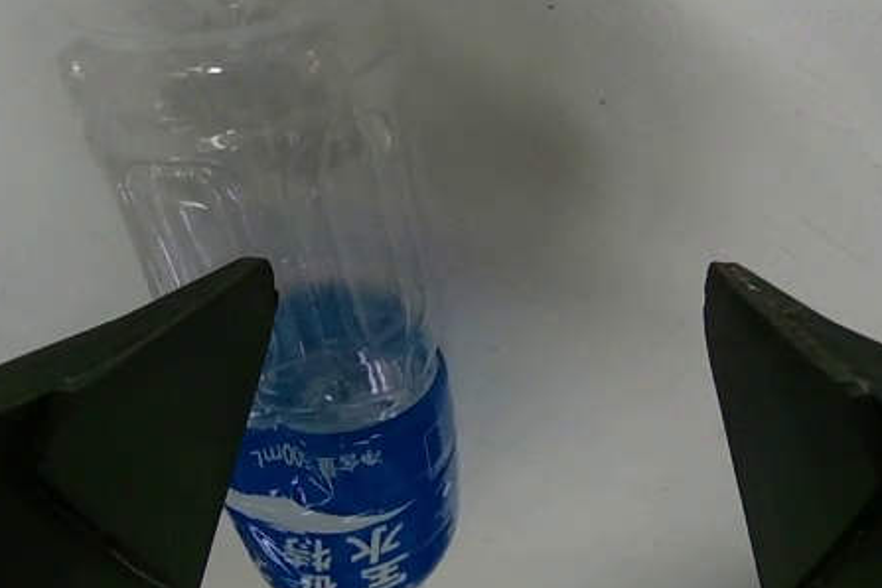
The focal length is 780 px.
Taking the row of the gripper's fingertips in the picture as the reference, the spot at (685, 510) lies below it.
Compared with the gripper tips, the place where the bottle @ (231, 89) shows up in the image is higher.
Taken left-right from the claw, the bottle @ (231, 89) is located 6.6 cm to the left.
